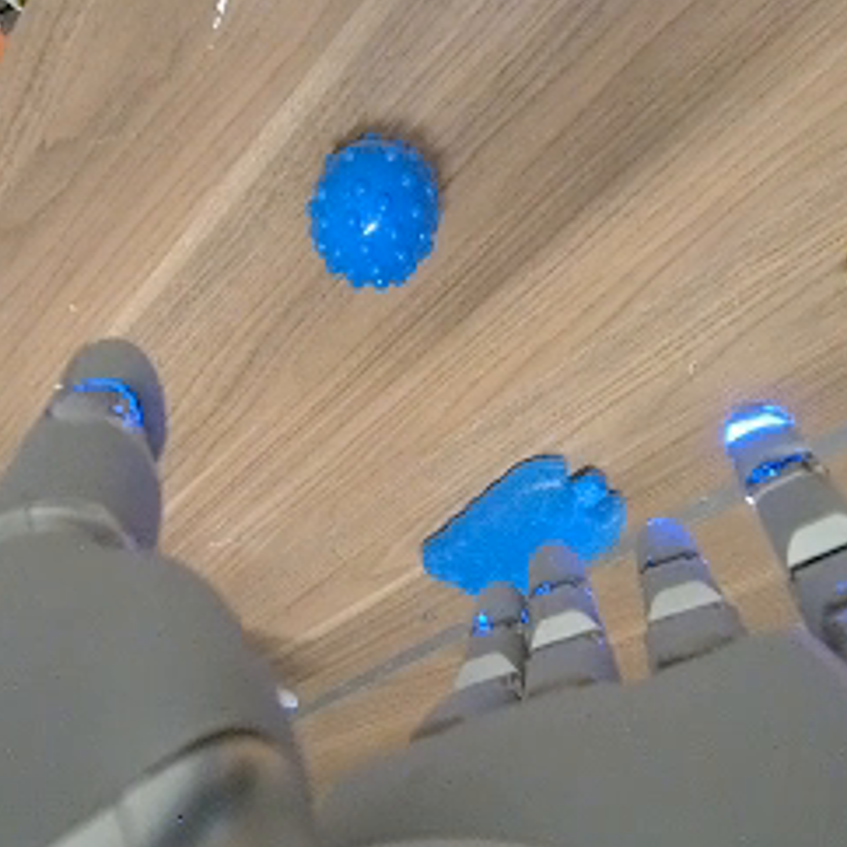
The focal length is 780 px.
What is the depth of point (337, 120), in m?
0.366
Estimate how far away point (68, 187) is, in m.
0.406
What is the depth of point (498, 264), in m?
0.409
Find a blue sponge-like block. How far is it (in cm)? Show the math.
Pixel: (551, 505)
Edges: (425, 559), (612, 490)
Size in the image = √((612 - 425)² + (559 - 490)²) = 199 px
True size ≈ 14.1 cm
Depth = focal length × true size / size in the image = 780 × 14.1 / 199 = 55.3 cm
